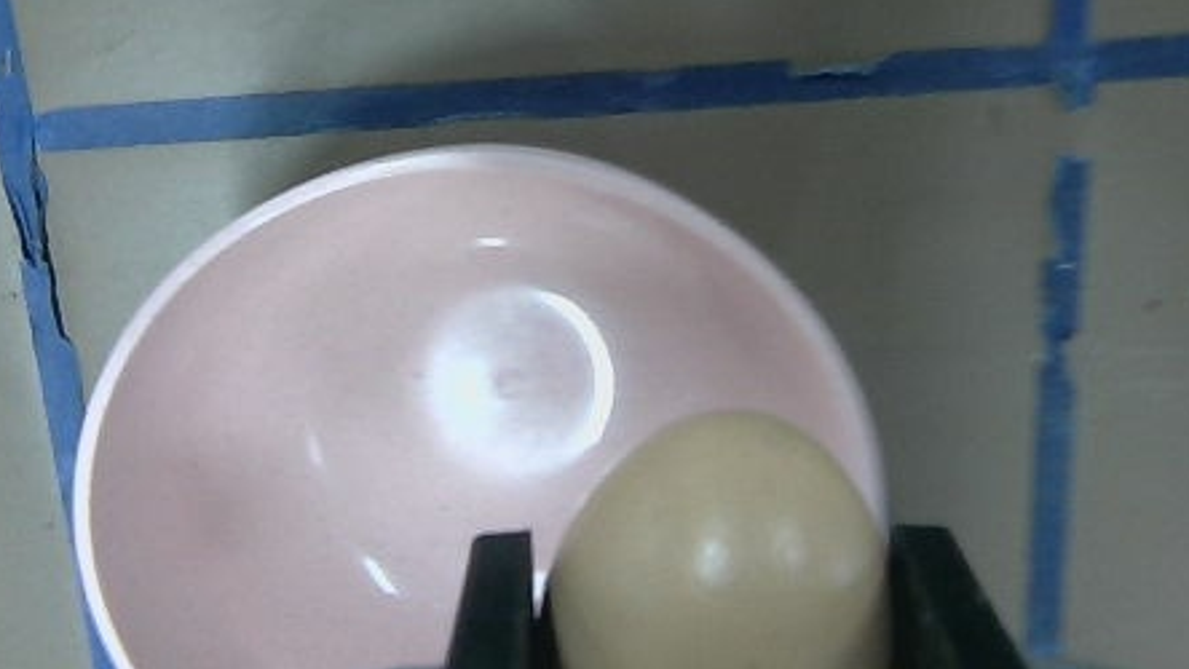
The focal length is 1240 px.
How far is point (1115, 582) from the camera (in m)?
0.309
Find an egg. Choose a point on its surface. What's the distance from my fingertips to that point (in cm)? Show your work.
Where the fingertips would meet: at (708, 606), depth ≈ 16.0 cm
Egg: at (716, 592), depth ≈ 14.3 cm
Forward = object depth - fingertip depth = 14.3 - 16.0 = -1.7 cm
Right of the fingertips ≈ 0.0 cm
Down from the fingertips ≈ -0.8 cm
Straight-line distance = √(forward² + right² + down²) = √((-1.7)² + 0.0² + (-0.8)²) = 1.9 cm
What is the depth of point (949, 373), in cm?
29.4
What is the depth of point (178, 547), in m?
0.245
